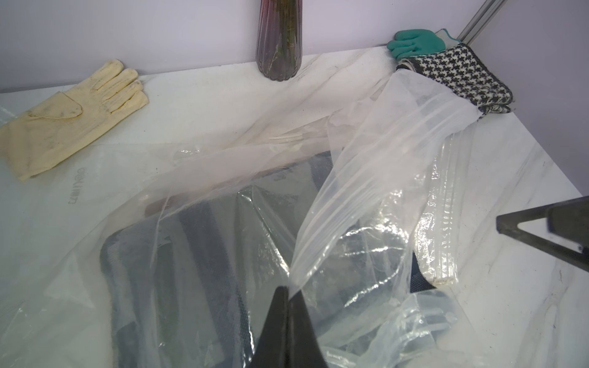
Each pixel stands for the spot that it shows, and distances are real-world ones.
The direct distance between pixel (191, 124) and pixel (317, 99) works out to 26.8 cm.
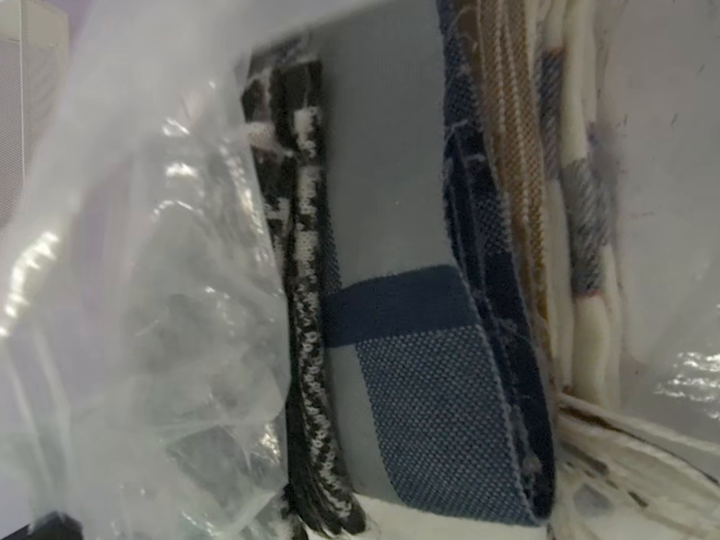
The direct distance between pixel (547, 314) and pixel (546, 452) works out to 6.1 cm.
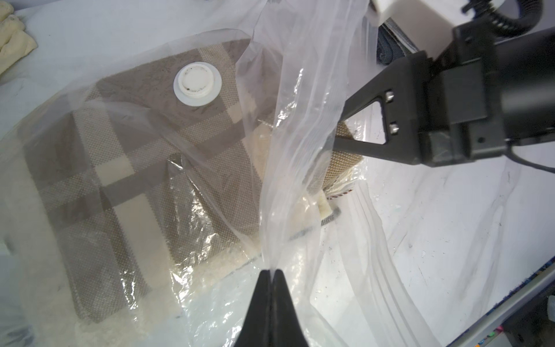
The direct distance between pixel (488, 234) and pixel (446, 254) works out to 8.9 cm.
